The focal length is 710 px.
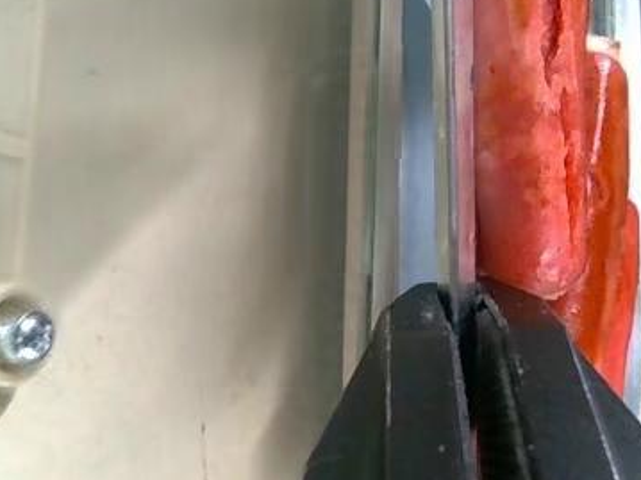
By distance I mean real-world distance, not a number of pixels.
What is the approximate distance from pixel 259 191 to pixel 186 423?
0.076 m

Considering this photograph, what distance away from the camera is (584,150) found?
0.098 meters

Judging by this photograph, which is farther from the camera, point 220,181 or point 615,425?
point 220,181

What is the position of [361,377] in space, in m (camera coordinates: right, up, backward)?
(0.004, -0.014, -0.073)

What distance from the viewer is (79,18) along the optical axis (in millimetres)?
165

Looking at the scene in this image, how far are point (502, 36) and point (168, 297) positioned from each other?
0.120 meters

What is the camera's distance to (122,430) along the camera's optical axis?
0.551 ft

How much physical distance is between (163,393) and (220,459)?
31mm

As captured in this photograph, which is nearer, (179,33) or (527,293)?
(527,293)

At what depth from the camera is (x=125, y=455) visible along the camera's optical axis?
0.550 ft

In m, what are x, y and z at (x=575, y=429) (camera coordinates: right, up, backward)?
(0.023, -0.017, -0.061)

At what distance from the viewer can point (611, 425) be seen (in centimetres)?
6.2

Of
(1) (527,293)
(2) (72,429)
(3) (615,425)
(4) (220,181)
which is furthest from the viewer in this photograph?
(4) (220,181)

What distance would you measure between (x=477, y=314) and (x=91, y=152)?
0.357ft

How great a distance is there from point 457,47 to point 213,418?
0.136 metres

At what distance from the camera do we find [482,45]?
97 mm

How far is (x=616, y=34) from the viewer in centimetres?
12.4

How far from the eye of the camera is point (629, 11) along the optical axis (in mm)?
125

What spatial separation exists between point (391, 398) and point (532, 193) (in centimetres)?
3.9

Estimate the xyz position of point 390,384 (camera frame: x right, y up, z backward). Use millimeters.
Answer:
(7, -14, -69)

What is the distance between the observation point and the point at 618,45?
4.55 inches

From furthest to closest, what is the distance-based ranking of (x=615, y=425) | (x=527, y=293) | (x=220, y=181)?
1. (x=220, y=181)
2. (x=527, y=293)
3. (x=615, y=425)

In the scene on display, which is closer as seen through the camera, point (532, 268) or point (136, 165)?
point (532, 268)
